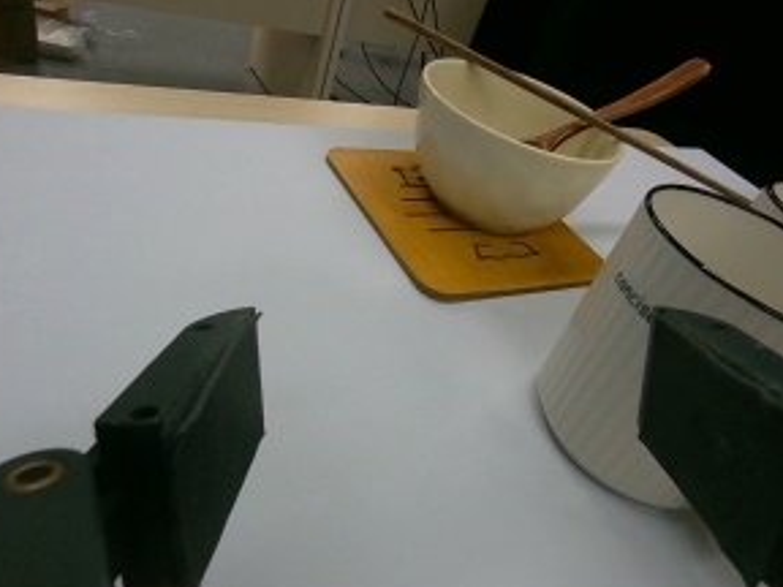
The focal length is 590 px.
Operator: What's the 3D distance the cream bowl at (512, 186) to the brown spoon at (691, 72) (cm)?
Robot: 16
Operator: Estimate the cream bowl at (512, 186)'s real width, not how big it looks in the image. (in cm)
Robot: 10
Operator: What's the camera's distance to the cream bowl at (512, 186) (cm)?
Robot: 30
